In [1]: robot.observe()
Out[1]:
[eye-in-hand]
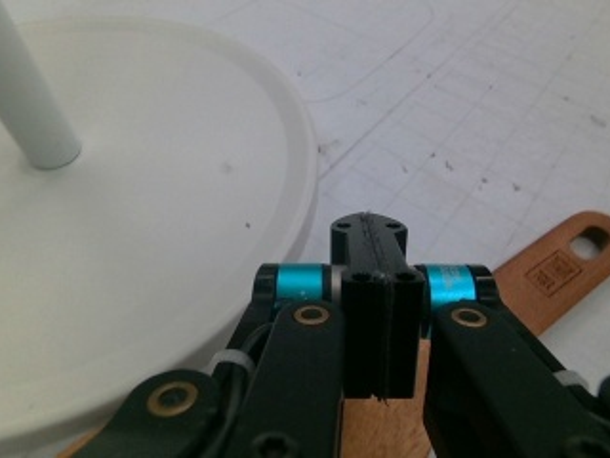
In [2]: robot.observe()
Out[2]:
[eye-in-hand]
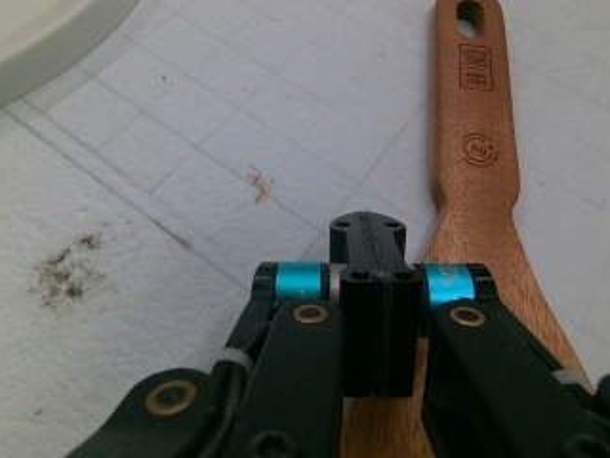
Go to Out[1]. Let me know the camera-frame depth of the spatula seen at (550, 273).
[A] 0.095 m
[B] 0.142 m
B
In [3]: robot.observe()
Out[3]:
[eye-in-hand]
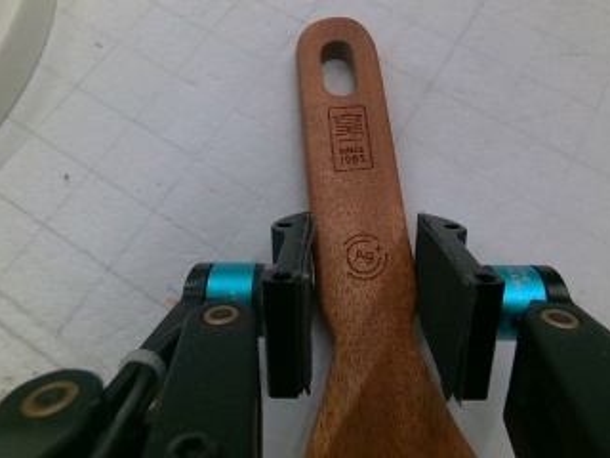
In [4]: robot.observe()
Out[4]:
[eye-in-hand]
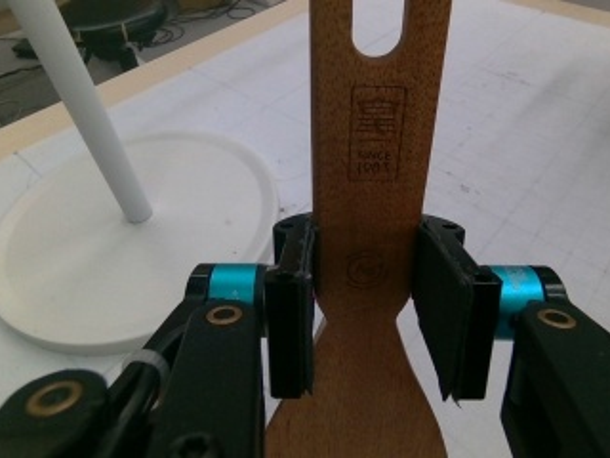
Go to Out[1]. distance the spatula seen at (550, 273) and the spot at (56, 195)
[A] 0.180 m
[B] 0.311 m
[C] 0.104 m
A
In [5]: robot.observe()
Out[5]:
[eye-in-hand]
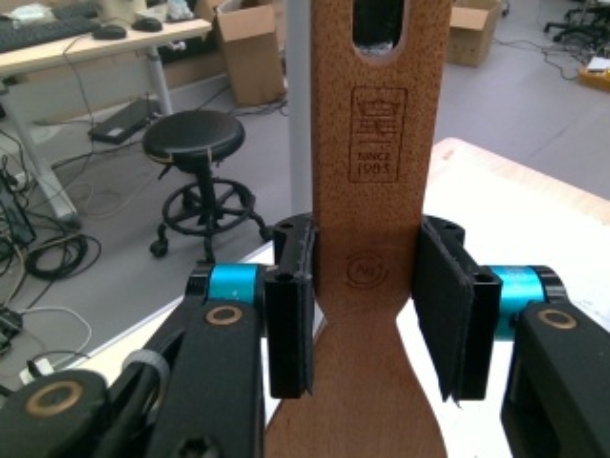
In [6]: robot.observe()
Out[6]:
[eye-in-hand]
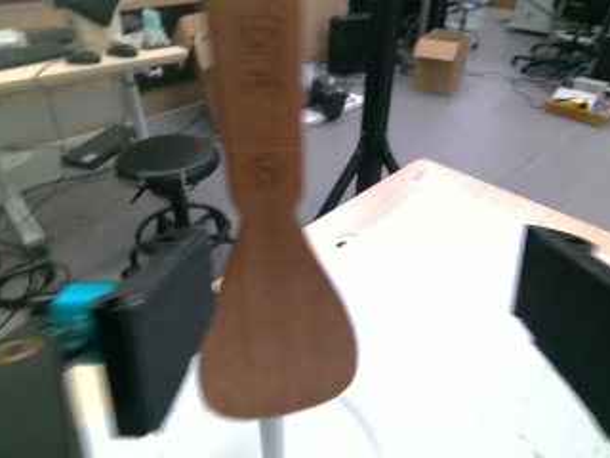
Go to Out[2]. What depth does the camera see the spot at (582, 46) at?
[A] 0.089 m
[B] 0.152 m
B
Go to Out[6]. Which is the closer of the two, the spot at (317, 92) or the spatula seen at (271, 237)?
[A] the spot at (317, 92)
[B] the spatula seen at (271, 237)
B
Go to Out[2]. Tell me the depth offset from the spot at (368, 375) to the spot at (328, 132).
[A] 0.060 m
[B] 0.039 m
A
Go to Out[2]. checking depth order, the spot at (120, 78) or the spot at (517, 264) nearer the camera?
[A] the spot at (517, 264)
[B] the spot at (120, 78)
A
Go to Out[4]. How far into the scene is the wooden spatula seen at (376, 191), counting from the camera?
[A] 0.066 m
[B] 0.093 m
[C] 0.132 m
B
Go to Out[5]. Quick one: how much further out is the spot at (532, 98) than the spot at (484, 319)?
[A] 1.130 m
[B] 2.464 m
B
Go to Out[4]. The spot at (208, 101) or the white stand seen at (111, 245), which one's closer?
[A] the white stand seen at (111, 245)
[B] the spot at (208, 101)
A
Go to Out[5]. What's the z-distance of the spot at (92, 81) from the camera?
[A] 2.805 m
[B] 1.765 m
B
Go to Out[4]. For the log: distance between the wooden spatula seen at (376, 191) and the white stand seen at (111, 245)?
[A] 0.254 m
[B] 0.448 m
A
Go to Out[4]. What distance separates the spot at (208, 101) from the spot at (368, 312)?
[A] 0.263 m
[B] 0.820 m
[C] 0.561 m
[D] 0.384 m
D
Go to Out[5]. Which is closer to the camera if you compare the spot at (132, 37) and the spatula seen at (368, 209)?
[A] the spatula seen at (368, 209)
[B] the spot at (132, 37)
A
